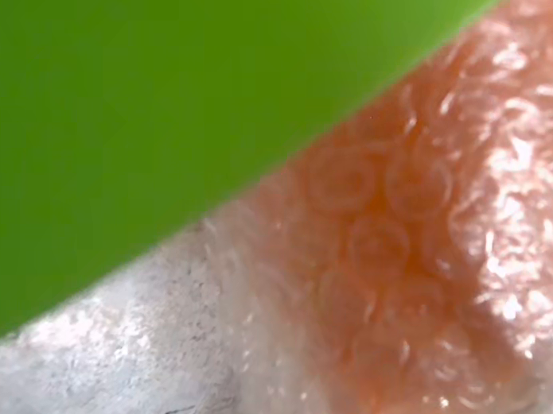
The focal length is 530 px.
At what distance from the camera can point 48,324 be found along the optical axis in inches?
5.27

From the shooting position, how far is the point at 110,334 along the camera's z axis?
0.142m

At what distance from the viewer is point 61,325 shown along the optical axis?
0.444ft

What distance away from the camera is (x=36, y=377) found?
0.449ft

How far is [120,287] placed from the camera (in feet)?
0.456

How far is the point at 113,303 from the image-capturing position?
13.9cm

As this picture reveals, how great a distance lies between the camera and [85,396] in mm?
144
